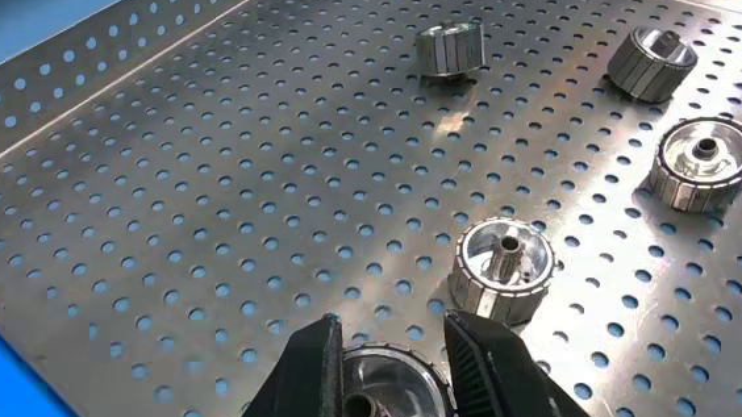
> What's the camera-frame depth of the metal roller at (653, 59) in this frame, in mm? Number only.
253
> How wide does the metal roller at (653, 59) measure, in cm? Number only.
3.5
